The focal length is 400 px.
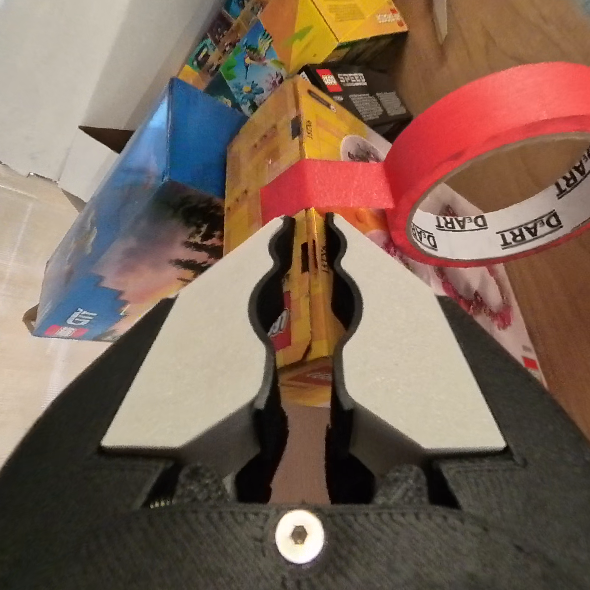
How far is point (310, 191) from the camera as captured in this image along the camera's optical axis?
15.1cm

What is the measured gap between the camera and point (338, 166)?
6.17 inches

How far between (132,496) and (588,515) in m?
0.064

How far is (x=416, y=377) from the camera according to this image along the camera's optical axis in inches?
3.01

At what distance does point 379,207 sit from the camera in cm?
15.1

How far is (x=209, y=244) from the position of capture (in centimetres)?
25.1

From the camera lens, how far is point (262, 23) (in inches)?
11.77

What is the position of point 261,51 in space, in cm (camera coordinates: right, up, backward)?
(-2.7, 20.1, -31.1)

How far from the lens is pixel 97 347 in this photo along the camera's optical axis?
23.31 inches

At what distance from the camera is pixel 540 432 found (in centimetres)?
6.7

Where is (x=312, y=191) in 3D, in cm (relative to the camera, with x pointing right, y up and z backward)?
(0.7, 4.1, -15.1)

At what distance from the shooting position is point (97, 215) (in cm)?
27.5

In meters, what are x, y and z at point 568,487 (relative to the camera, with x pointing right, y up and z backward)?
(0.040, -0.027, -0.060)

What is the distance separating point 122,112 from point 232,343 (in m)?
0.533

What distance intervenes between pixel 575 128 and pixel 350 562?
0.429 ft
